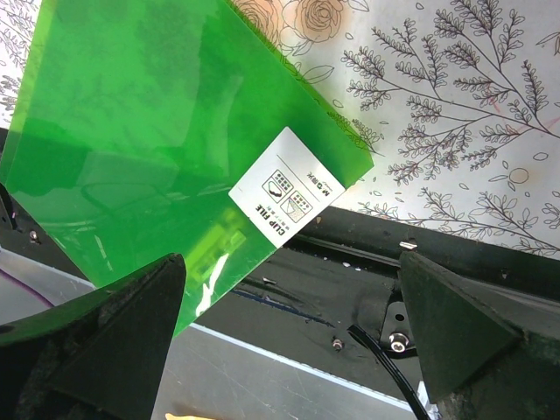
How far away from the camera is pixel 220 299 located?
343mm

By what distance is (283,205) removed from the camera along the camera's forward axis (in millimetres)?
251

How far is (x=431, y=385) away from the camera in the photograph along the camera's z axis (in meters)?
0.114

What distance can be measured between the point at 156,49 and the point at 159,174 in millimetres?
94

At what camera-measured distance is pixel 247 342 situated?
35.5 centimetres

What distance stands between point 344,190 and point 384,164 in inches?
1.14

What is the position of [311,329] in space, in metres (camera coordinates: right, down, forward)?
(0.027, 0.099, 0.310)

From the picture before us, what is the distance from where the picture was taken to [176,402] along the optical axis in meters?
0.470

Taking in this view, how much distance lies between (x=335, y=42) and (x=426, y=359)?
0.167 m

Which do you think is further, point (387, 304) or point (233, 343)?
point (233, 343)

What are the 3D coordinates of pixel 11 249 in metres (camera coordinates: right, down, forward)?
(-0.326, 0.049, 0.468)

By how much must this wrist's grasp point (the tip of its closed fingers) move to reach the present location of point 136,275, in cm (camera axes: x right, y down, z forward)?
(-4.8, 0.0, -3.3)

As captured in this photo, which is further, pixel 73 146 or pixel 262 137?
pixel 73 146

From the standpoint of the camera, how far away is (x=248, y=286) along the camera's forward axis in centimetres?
32.4

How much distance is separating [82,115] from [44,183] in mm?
104

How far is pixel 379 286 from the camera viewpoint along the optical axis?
10.52 inches

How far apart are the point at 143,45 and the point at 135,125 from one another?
0.061 meters

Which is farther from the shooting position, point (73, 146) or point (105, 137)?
point (73, 146)

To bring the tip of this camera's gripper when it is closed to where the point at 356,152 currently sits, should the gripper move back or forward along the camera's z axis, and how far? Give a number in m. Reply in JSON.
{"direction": "forward", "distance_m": 0.068}

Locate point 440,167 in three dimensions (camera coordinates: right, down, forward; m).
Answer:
(0.092, -0.024, 0.213)

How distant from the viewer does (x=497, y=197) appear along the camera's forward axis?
0.679ft

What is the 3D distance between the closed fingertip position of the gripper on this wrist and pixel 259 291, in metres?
0.180

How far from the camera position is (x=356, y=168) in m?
0.220

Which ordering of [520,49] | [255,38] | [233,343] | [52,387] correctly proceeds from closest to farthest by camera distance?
[52,387] → [520,49] → [255,38] → [233,343]

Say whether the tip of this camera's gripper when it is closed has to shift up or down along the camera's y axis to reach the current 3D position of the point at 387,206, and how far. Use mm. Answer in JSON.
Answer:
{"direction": "up", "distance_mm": 22}

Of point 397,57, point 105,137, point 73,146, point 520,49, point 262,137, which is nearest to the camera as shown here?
point 520,49

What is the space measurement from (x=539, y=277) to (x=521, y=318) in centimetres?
19.1
